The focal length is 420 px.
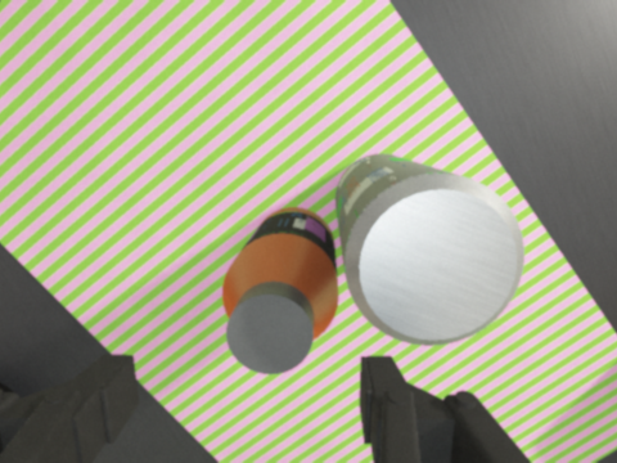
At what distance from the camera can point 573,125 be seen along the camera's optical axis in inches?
9.29

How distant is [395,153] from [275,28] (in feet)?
0.31

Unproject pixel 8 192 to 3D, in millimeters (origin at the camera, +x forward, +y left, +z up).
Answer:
(257, 177, 23)

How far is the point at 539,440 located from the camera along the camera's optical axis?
0.28m

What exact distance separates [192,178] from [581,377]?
0.28 m

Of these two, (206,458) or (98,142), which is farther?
(206,458)

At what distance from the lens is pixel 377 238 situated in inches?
4.60

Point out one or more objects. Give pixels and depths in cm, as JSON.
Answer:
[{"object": "bottle", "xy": [280, 291], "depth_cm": 14.6}, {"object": "can", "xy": [426, 250], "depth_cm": 11.7}]

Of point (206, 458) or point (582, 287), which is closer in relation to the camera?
point (582, 287)

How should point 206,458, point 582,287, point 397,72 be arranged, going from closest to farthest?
point 397,72
point 582,287
point 206,458

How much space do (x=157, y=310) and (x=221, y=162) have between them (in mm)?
103

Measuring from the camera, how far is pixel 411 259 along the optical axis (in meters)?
0.12

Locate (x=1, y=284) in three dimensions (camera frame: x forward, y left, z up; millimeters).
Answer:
(272, 192, -33)

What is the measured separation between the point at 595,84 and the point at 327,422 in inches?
10.47

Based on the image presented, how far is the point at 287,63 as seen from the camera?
0.23 m

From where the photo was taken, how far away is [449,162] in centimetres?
24.2

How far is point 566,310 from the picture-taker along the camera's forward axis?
10.23 inches

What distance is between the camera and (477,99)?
23.5 cm
